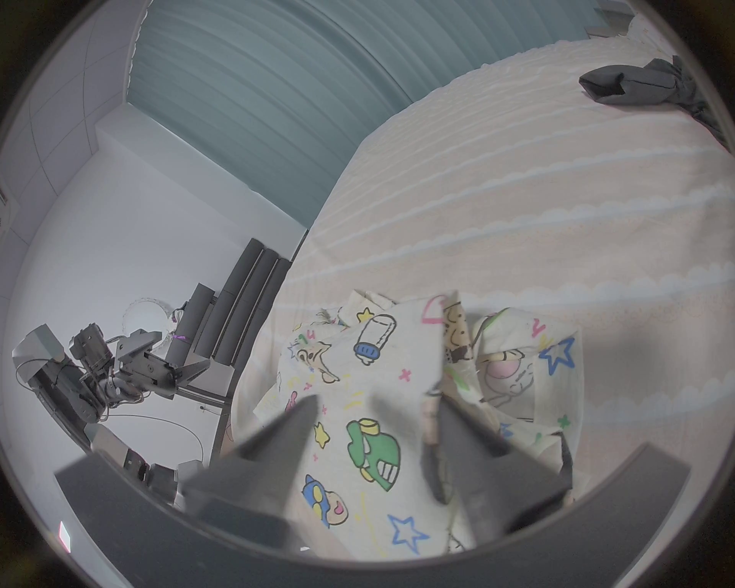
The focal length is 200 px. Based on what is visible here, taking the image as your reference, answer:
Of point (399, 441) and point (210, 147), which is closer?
point (399, 441)

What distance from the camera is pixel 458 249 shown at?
7.49 inches

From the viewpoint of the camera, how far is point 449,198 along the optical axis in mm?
237

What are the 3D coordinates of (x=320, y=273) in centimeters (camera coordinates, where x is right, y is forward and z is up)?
(-9.6, 40.1, 4.3)

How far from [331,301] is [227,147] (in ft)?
6.748

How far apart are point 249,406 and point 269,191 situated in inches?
81.12

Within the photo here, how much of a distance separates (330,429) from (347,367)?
2.12 inches

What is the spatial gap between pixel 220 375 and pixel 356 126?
96.43 inches

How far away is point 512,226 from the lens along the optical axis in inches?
6.12

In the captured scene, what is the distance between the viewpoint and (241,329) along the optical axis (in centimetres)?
156.0

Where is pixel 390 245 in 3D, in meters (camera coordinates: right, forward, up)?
(0.033, 0.276, 0.069)

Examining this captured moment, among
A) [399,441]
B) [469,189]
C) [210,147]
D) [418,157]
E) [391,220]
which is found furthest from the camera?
[210,147]

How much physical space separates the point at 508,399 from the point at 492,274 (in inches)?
3.97

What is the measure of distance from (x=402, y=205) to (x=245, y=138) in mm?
1852

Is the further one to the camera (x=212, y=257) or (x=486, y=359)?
(x=212, y=257)

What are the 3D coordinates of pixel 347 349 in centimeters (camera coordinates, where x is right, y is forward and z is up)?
(-1.3, 13.1, -3.7)

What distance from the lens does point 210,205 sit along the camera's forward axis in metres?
1.445

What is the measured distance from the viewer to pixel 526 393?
0.091 meters

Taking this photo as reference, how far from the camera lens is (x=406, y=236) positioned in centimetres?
26.2

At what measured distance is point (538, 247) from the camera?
130 millimetres

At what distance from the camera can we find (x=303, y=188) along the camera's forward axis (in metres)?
1.735

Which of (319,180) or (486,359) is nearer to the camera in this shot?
(486,359)

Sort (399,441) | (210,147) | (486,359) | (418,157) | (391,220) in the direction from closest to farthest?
(399,441) < (486,359) < (391,220) < (418,157) < (210,147)
